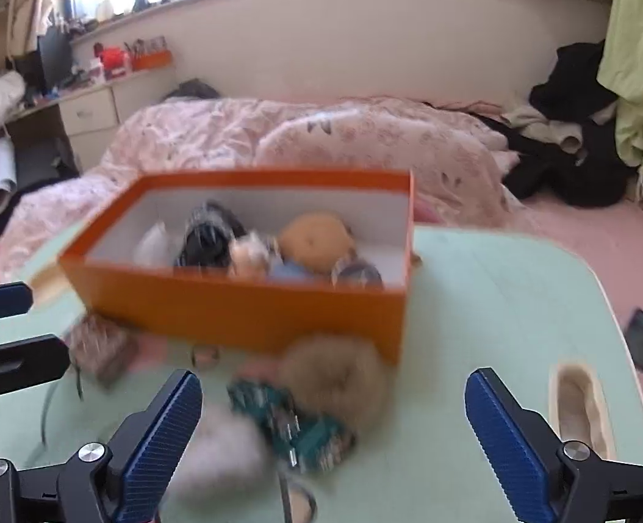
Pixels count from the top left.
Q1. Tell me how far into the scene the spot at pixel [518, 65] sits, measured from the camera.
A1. Approx. 107.8 centimetres

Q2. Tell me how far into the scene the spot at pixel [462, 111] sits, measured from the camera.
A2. Approx. 122.6 centimetres

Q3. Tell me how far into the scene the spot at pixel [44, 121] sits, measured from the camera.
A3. Approx. 142.5 centimetres

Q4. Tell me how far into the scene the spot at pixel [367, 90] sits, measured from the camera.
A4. Approx. 131.6 centimetres

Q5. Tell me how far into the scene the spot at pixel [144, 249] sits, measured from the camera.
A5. Approx. 28.8 centimetres

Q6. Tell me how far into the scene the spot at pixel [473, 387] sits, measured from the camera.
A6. Approx. 9.8 centimetres

